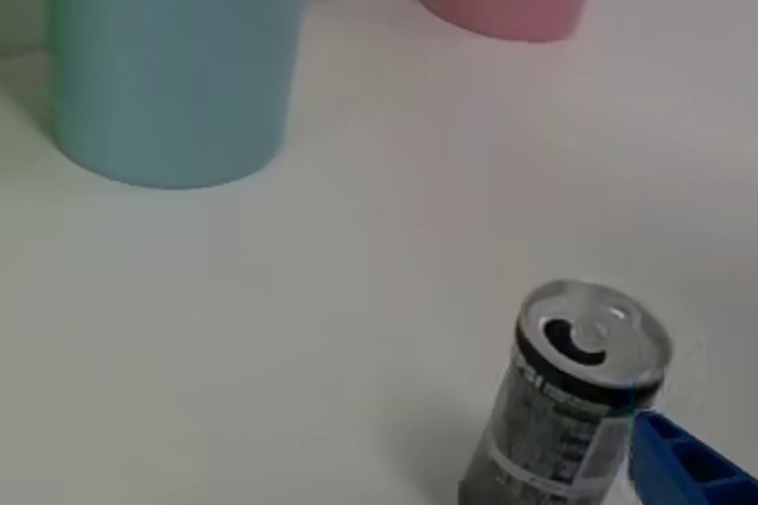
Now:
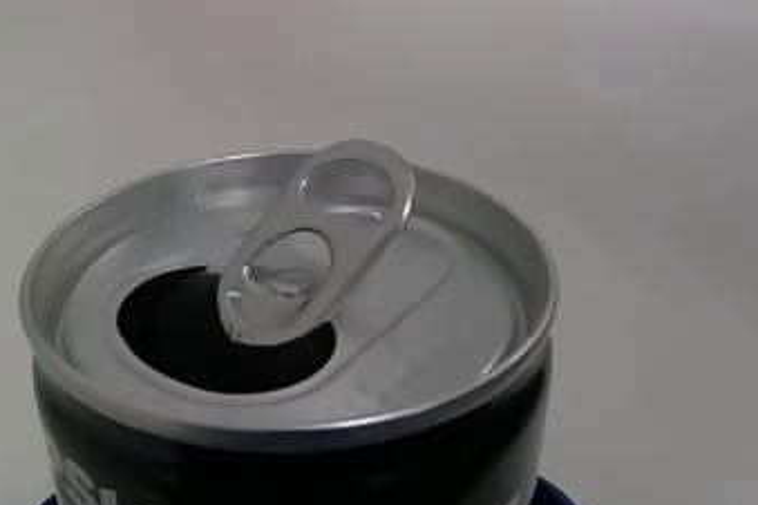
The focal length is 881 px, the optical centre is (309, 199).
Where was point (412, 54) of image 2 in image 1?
[612, 182]
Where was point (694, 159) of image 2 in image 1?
out of view
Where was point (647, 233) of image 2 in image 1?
[734, 331]
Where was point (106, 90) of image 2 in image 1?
[419, 167]
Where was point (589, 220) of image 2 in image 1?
[701, 316]
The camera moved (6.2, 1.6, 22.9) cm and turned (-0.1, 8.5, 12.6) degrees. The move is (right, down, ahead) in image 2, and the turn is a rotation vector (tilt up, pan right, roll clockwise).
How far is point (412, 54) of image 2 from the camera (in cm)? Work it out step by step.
Same point in image 1: (612, 182)
Lens distortion: small
With the camera's turn undone = (612, 182) rotated by (0.1, -8.5, -12.6) degrees = (462, 132)
Shift in y = 132 − 54 = 78 px
Pixels from centre = 132 − 199 = -67 px
Depth = (focal length × move down − pixels from centre × move ahead) / shift = (881 × 1.6 − (-67) × 22.9) / 78 = (1409.6 − (-1534.3)) / 78 = 2943.9 / 78 = 37.7 cm
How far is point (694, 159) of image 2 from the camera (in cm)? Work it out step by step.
Same point in image 1: out of view, so can't triangulate
Depth by eye ≈ 30.8 cm
